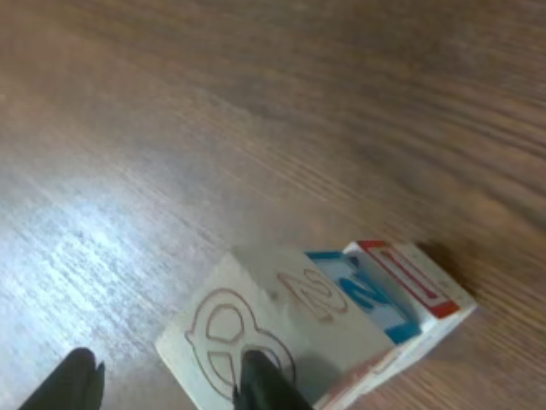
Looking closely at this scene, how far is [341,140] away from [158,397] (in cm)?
15.1

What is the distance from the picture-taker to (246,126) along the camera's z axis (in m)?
0.245

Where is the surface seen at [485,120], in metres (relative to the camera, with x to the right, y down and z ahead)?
(0.071, -0.029, 0.201)

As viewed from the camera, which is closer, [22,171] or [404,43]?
[404,43]

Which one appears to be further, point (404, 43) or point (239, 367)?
point (404, 43)

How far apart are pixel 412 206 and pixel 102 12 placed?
20.2 cm

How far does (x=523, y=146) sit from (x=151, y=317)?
0.575 ft

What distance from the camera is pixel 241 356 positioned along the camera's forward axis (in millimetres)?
97

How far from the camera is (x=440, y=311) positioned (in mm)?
168

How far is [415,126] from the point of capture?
21.1 centimetres

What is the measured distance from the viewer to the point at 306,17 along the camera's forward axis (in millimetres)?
233

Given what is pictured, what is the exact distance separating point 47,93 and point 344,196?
0.200 m

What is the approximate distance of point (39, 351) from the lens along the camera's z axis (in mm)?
305

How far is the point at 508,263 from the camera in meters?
0.196

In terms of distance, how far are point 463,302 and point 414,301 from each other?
3.7 centimetres

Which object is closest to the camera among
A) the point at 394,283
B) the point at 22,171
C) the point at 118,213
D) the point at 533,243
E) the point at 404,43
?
the point at 394,283

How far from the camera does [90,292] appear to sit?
0.287m

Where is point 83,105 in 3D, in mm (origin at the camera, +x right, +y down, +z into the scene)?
(-109, -58, 296)

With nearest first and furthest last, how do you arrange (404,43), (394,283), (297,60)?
(394,283) → (404,43) → (297,60)

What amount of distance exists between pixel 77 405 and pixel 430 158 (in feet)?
0.539

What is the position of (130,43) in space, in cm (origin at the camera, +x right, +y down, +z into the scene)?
(-7.7, -8.8, 28.1)

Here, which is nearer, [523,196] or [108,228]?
[523,196]

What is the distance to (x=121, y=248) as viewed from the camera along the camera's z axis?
0.276m
